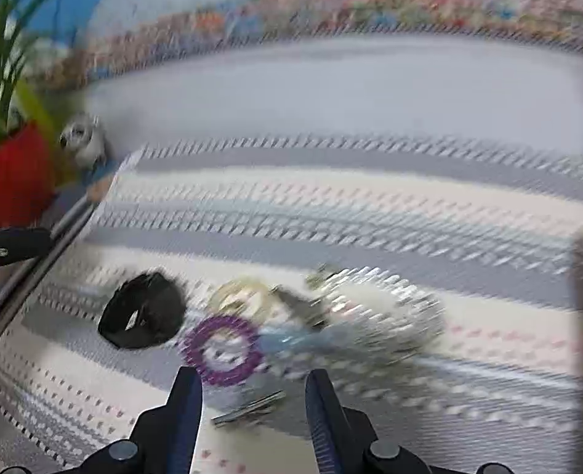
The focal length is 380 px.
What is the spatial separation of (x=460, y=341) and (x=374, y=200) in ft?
0.507

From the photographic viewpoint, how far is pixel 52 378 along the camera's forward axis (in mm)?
262

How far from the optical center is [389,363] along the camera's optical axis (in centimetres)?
22.2

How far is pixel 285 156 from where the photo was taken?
406 millimetres

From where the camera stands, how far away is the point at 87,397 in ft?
0.798

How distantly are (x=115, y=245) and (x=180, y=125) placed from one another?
0.194 m

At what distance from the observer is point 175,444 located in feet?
0.249

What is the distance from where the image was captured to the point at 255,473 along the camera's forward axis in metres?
0.185

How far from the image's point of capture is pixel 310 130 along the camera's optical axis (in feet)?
1.392

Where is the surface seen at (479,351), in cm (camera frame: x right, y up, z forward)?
(12.2, -6.8, 21.3)

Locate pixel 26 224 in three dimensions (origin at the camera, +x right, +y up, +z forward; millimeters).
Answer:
(-349, 26, 415)

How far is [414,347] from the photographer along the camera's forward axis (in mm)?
227

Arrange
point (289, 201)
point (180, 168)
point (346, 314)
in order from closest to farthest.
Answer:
point (346, 314)
point (289, 201)
point (180, 168)

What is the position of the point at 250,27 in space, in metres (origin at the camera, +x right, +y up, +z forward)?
(-0.038, 0.223, 0.356)

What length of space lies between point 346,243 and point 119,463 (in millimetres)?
261

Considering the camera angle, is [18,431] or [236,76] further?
[236,76]

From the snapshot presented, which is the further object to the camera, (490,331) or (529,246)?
(529,246)

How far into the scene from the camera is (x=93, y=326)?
299mm

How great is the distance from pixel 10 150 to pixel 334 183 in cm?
37.6

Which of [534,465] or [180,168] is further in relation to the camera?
[180,168]

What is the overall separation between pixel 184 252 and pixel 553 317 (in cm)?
31.5

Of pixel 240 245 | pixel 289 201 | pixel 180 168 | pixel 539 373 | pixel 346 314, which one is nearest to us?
pixel 539 373

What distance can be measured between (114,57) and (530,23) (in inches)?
19.15
